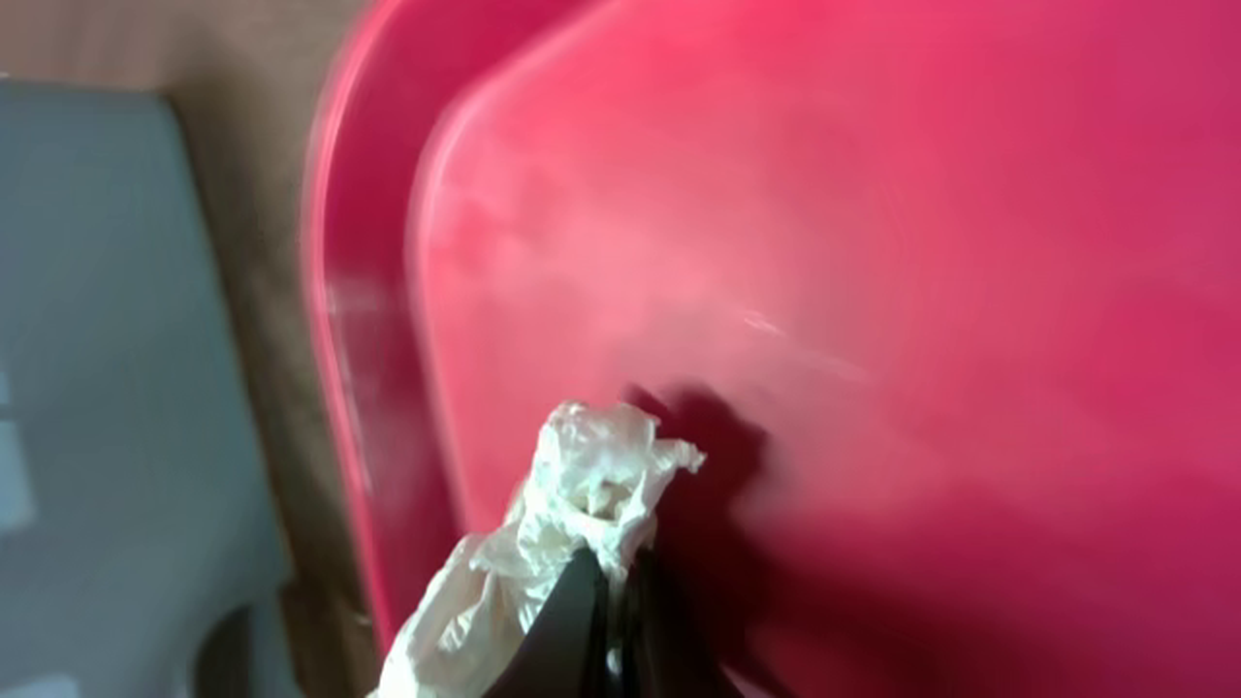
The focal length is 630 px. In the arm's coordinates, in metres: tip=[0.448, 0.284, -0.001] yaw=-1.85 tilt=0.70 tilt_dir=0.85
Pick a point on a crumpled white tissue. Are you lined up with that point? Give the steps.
Crumpled white tissue: pixel (578, 510)
Where the gripper would land if it went straight down: (642, 558)
Gap right in the image: about 0.004 m
Gap up in the image: about 0.016 m
Image right, in the arm's axes = (cos(yaw), sin(yaw)) = (cos(-1.85), sin(-1.85)) = (-0.276, -0.961)
Image up, in the arm's axes = (-sin(yaw), cos(yaw)) = (0.961, -0.276)
Move = gap right * image right + gap up * image up = 0.004 * (-0.276, -0.961) + 0.016 * (0.961, -0.276) = (0.014, -0.008) m
New position = tip + move = (0.448, 0.284) + (0.014, -0.008) = (0.462, 0.276) m
Distance to move = sqrt(0.014^2 + (-0.008)^2) = 0.016 m
Lined up (within 0.02 m)? 0.016 < 0.02, so yes
